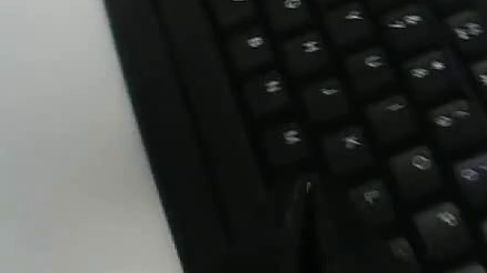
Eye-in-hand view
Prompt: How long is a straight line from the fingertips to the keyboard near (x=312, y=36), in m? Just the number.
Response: 0.098

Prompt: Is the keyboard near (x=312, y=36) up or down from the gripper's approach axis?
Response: up

